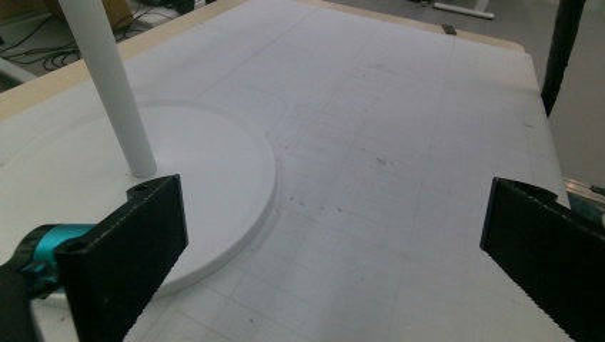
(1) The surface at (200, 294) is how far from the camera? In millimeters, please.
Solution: 191 mm
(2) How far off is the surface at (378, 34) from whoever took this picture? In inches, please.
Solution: 20.5 in
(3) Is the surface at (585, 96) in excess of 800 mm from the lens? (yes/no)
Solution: yes
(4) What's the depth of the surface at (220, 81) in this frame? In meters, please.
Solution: 0.374 m
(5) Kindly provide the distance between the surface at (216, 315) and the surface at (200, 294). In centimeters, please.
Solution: 1.7 cm
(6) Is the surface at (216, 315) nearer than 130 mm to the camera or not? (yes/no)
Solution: no
